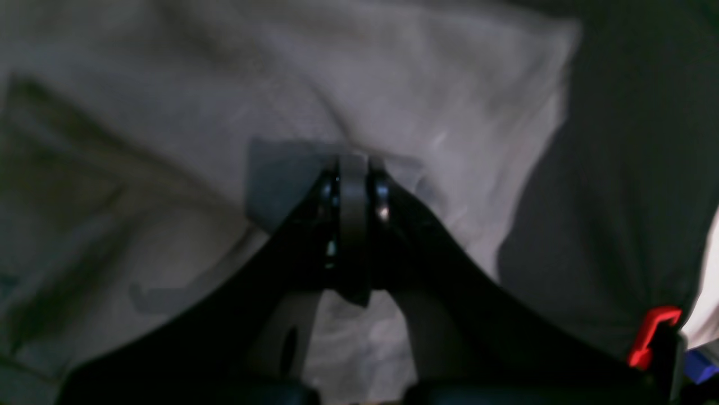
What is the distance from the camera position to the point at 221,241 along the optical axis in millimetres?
142

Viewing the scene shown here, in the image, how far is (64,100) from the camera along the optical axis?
11.0cm

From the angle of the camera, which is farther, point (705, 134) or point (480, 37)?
point (705, 134)

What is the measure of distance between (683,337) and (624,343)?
3.9cm

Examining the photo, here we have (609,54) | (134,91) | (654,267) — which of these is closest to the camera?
(134,91)

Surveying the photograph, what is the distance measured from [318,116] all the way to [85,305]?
0.452 feet

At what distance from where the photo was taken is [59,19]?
106 millimetres

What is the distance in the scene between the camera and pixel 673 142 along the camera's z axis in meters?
0.19

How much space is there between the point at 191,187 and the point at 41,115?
0.06 metres

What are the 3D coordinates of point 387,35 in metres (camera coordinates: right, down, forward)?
(0.011, -0.071, 0.129)

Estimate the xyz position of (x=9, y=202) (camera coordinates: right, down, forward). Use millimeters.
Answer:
(-141, 0, 121)

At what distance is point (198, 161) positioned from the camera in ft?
0.41

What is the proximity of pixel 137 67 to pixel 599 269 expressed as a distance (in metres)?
0.28

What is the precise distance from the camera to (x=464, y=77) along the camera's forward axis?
0.14 m

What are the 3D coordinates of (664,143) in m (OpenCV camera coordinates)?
(0.186, -0.036, 0.186)

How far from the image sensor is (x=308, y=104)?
129 millimetres

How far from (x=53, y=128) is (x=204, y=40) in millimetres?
65

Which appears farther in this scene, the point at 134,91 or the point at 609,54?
the point at 609,54

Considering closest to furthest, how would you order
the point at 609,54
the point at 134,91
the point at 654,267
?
the point at 134,91, the point at 609,54, the point at 654,267

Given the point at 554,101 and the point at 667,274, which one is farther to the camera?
the point at 667,274

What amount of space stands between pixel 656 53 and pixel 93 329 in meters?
0.32

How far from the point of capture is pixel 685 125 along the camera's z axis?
184 millimetres

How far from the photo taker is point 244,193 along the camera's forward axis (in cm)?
13.5
